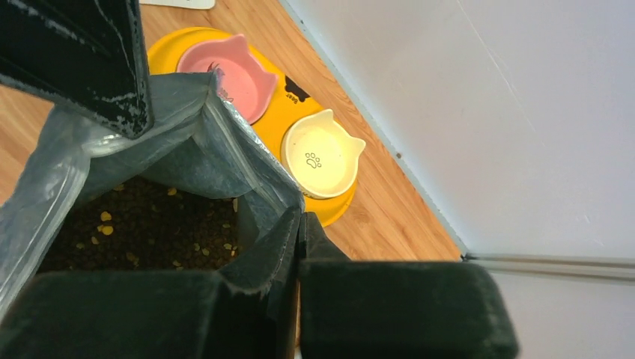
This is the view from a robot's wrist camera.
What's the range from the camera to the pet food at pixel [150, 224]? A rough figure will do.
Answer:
The camera is 27 cm from the pet food at pixel [150, 224].
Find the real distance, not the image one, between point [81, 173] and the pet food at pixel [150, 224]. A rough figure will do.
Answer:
Roughly 16 cm in a straight line.
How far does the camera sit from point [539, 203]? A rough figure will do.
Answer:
Close to 54 cm.
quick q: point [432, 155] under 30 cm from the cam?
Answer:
No.
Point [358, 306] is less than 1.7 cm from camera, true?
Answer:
No.
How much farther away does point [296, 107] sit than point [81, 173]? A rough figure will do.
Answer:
by 37 cm
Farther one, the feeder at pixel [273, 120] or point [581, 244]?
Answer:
Probably point [581, 244].
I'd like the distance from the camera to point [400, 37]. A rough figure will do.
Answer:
Point [400, 37] sits about 50 cm away.
